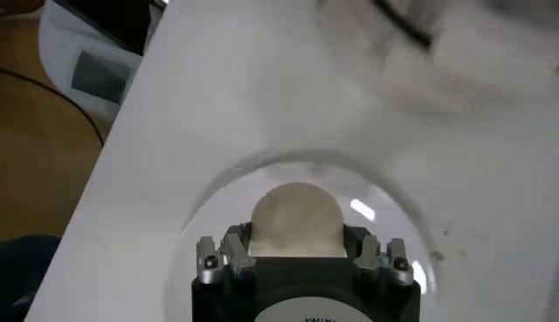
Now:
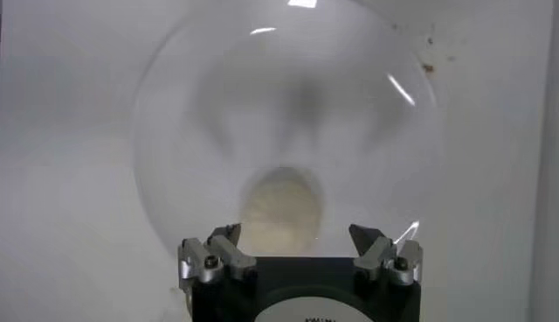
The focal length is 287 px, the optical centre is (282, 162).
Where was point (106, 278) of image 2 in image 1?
out of view
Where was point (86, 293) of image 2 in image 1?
out of view
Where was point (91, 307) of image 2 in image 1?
out of view
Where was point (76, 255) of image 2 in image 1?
out of view
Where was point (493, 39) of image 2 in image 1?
[505, 246]
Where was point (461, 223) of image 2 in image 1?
out of view
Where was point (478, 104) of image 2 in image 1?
[480, 302]
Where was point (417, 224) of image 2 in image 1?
out of view
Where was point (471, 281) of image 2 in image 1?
out of view
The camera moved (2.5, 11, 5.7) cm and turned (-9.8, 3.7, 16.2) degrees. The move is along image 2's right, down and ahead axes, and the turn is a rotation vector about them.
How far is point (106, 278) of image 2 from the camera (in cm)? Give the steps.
Match in image 1: out of view, so can't triangulate
Estimated depth: about 29.8 cm
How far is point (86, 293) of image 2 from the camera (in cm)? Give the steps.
Match in image 1: out of view, so can't triangulate
Estimated depth: about 29.7 cm
